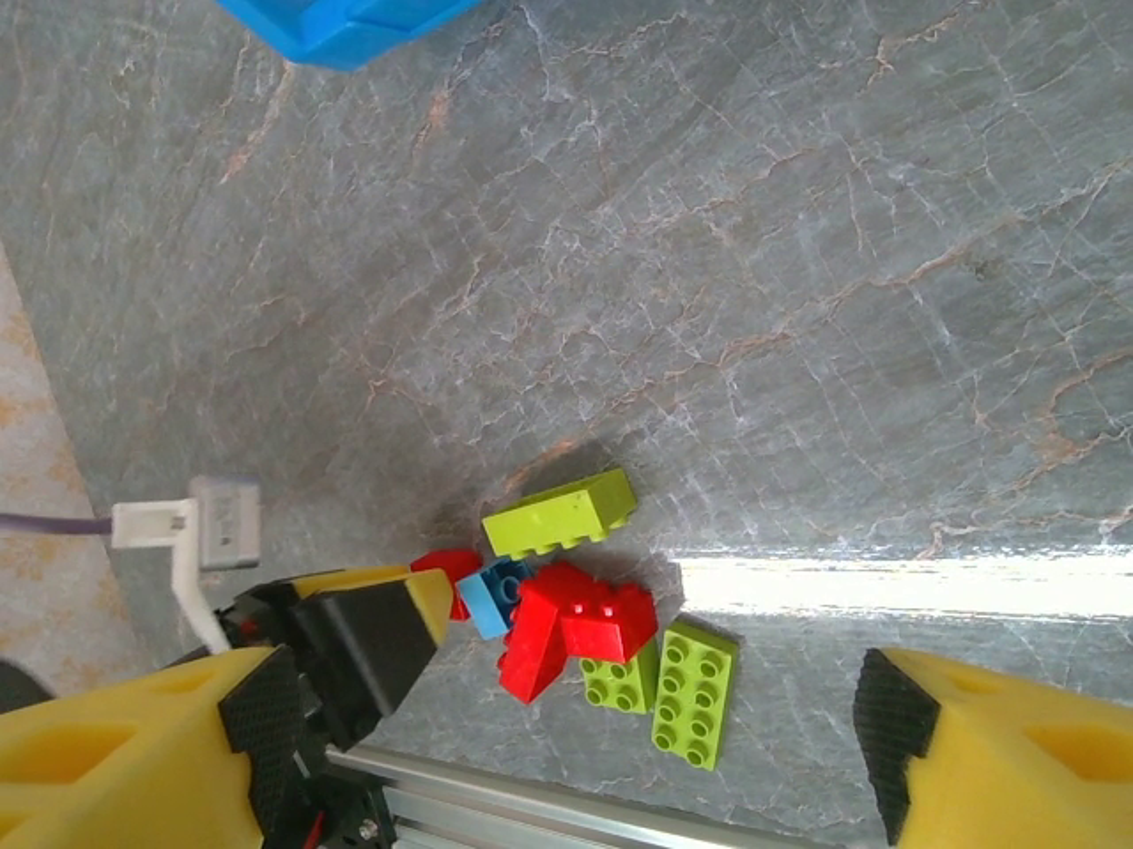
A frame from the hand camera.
Question: If the camera were pointing due south, would the green brick near 698,658 be east or west of the small light-blue brick near 489,596?
Answer: west

Question: Which side of the green brick near 698,658, left or right as the camera sees it, would you poke so that it slides closer to the small light-blue brick near 489,596?
Answer: right

